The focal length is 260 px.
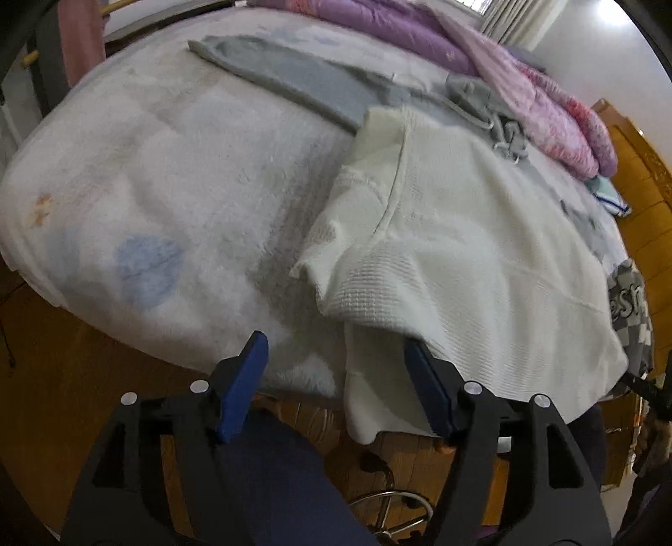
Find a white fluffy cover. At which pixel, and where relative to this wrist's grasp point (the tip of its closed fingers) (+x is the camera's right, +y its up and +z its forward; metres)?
(147,189), offset (-0.153, 0.100, 0.032)

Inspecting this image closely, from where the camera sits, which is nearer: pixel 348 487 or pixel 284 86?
pixel 284 86

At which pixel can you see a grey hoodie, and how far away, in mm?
(294,80), 276 mm

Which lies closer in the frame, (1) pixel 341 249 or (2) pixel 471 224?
(1) pixel 341 249

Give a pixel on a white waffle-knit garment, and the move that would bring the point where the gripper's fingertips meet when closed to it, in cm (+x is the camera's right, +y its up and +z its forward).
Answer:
(462, 235), offset (9.0, 5.8, 3.5)

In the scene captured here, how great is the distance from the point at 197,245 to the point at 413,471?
0.875 m

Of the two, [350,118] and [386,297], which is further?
[350,118]

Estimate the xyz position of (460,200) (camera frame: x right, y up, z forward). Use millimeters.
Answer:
(97, 54, 180)

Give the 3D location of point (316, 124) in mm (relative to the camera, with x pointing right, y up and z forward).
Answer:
(-21, 162, 257)

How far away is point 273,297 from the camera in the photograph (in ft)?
0.566

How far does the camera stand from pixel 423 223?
158mm

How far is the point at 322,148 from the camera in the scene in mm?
242

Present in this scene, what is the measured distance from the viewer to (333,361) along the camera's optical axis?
166 mm

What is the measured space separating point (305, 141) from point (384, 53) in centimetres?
48.0

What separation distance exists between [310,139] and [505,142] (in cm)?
45.5

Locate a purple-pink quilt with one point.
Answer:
[525,84]

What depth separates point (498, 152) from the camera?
37.2 cm

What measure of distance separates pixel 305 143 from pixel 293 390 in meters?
0.222

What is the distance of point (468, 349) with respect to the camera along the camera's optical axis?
0.424 feet

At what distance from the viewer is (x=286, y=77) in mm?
275

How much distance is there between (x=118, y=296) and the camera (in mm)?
134
